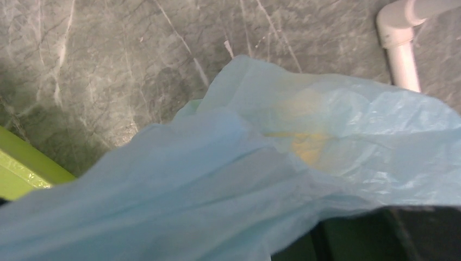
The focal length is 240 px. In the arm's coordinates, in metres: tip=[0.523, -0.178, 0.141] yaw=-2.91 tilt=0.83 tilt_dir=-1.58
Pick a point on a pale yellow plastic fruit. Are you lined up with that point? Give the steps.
Pale yellow plastic fruit: pixel (305, 149)
Spot straight below the gripper: (197, 138)
Offset right in the image ≈ 0.109 m
Offset up in the image ≈ -0.008 m
Image right, in the arm's axes = (cos(yaw), sin(yaw)) = (cos(-2.91), sin(-2.91)) = (-0.973, -0.230)
Image up, in the arm's axes = (-sin(yaw), cos(yaw)) = (0.230, -0.973)
Move = offset right · image right + offset up · image up = 0.109 · (-0.973, -0.230) + (-0.008) · (0.230, -0.973) = (-0.108, -0.017) m
Target = tip + move = (0.523, -0.178) + (-0.108, -0.017) = (0.415, -0.195) m
Length of the move = √((-0.108)² + (-0.017)²) = 0.109 m
Lined up (within 0.02 m)? 0.109 ≥ 0.02, so no
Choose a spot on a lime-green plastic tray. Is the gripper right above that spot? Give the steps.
Lime-green plastic tray: pixel (19, 171)
Spot straight below the gripper: (197, 138)
Offset right in the image ≈ -0.130 m
Offset up in the image ≈ -0.012 m
Image right, in the arm's axes = (cos(yaw), sin(yaw)) = (cos(-2.91), sin(-2.91)) = (-0.973, -0.230)
Image up, in the arm's axes = (-sin(yaw), cos(yaw)) = (0.230, -0.973)
Move = offset right · image right + offset up · image up = -0.130 · (-0.973, -0.230) + (-0.012) · (0.230, -0.973) = (0.124, 0.042) m
Target = tip + move = (0.523, -0.178) + (0.124, 0.042) = (0.647, -0.136) m
Length of the move = √(0.124² + 0.042²) = 0.131 m
Lined up (within 0.02 m)? 0.131 ≥ 0.02, so no
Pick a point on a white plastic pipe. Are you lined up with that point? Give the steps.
White plastic pipe: pixel (405, 49)
Spot straight below the gripper: (197, 138)
Offset right in the image ≈ 0.252 m
Offset up in the image ≈ 0.111 m
Image right, in the arm's axes = (cos(yaw), sin(yaw)) = (cos(-2.91), sin(-2.91)) = (-0.973, -0.230)
Image up, in the arm's axes = (-sin(yaw), cos(yaw)) = (0.230, -0.973)
Move = offset right · image right + offset up · image up = 0.252 · (-0.973, -0.230) + 0.111 · (0.230, -0.973) = (-0.220, -0.166) m
Target = tip + move = (0.523, -0.178) + (-0.220, -0.166) = (0.303, -0.344) m
Length of the move = √((-0.220)² + (-0.166)²) = 0.276 m
Lined up (within 0.02 m)? 0.276 ≥ 0.02, so no
